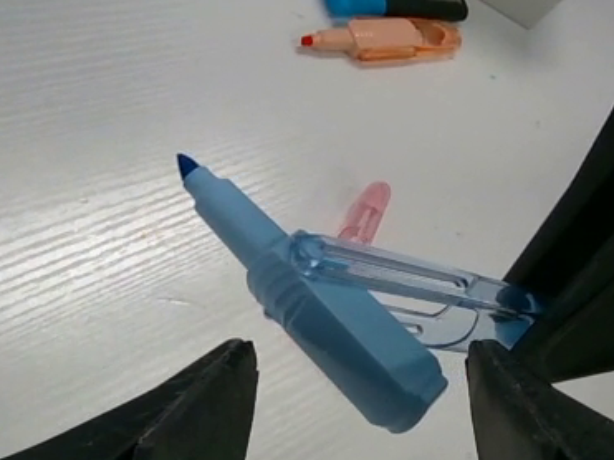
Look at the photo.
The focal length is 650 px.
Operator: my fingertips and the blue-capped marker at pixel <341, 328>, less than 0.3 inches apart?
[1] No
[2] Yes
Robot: 1
